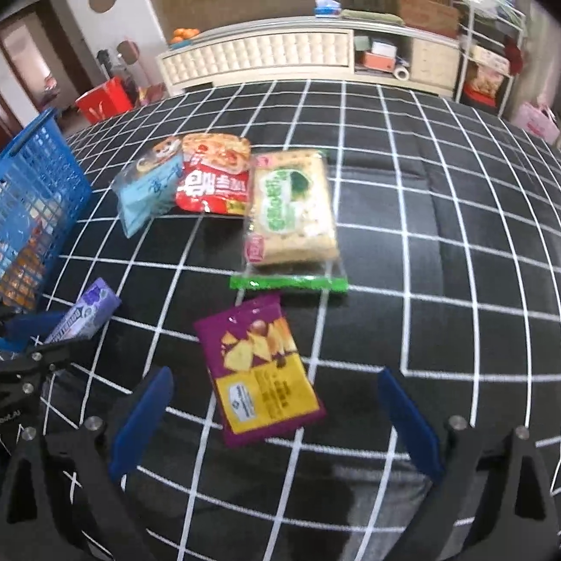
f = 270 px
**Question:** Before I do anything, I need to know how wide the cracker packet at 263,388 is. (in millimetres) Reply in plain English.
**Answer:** In reality, the cracker packet at 263,388 is 47 mm wide.

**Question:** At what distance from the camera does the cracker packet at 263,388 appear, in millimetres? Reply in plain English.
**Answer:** The estimated depth of the cracker packet at 263,388 from the camera is 125 mm.

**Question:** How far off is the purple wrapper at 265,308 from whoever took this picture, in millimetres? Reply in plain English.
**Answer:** Along the camera's viewing axis, the purple wrapper at 265,308 is 143 mm out.

